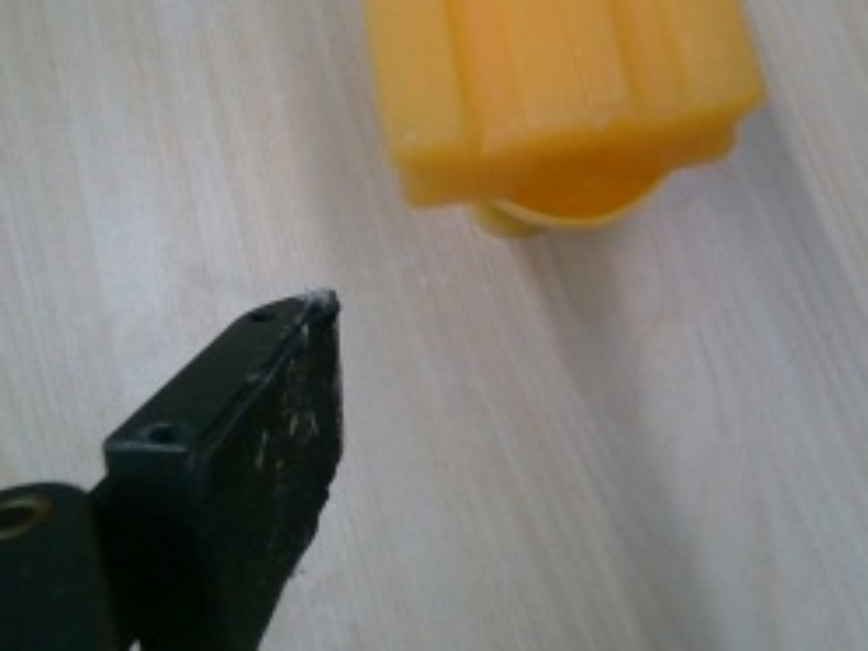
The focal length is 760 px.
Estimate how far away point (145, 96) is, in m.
0.231
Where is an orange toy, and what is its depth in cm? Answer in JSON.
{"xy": [554, 26], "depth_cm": 14.1}
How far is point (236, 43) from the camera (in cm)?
23.6
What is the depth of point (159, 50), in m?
0.235
